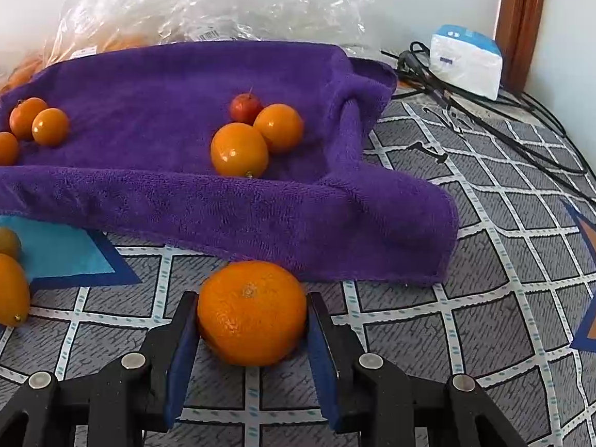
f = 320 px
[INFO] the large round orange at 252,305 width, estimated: 0.037 m
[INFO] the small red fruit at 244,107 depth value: 0.210 m
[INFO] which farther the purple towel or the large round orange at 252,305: the purple towel
